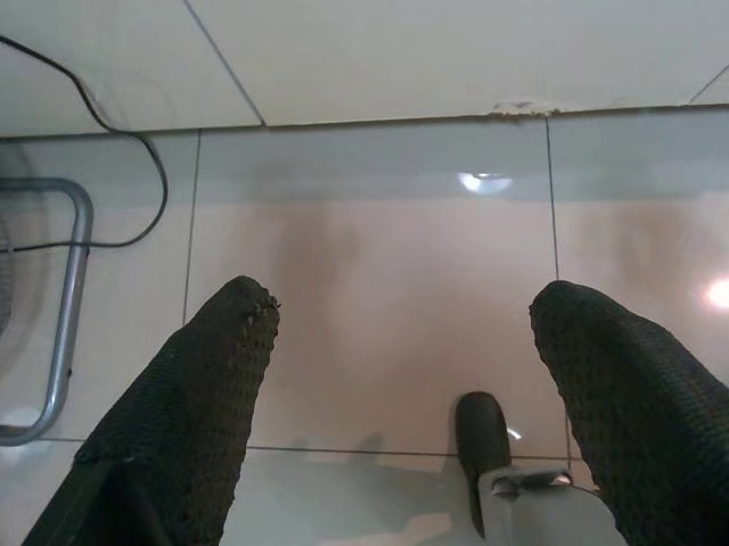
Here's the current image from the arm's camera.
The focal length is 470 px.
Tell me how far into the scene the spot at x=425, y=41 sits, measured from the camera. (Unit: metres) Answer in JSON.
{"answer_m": 0.497}

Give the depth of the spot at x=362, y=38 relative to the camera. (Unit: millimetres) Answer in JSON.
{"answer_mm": 493}

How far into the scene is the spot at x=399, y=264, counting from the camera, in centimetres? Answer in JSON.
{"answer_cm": 67.9}

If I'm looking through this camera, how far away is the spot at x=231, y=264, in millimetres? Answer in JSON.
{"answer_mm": 718}

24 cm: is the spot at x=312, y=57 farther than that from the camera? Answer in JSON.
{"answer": true}

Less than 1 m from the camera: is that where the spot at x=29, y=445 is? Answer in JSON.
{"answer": true}

